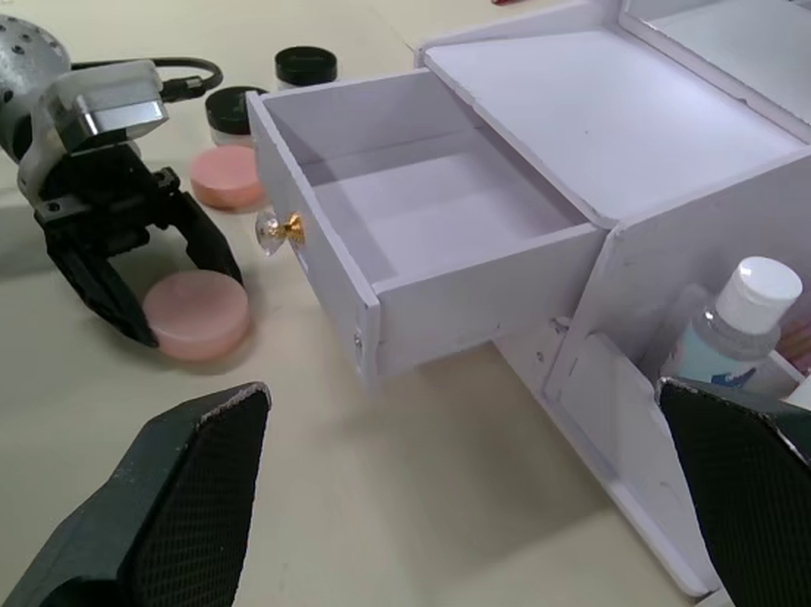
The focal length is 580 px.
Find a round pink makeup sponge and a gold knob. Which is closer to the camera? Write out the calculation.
Round pink makeup sponge: at (197, 311), depth: about 30.6 cm
Gold knob: at (274, 233), depth: about 23.7 cm
Comparison: 23.7 < 30.6
Answer: gold knob
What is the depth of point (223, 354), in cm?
30.4
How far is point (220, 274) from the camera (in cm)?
32.6
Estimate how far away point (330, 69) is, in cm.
47.8
